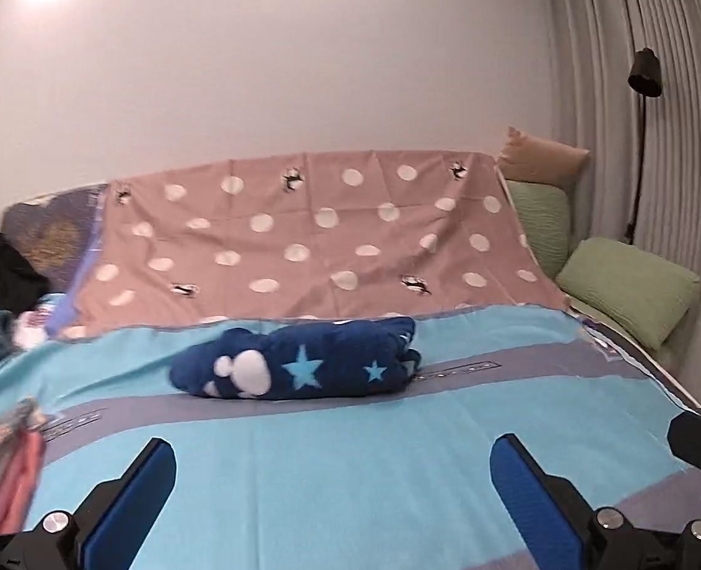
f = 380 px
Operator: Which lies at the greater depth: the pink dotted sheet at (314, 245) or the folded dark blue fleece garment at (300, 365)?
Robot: The pink dotted sheet
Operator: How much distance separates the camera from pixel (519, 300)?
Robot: 995 mm
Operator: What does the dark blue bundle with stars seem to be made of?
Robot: Soft, fuzzy fleece fabric
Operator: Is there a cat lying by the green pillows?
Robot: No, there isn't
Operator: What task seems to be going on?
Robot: Folding or tidying laundry on a bed
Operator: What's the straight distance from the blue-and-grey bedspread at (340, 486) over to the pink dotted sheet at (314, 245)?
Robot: 857 mm
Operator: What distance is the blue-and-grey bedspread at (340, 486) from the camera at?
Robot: 307 mm
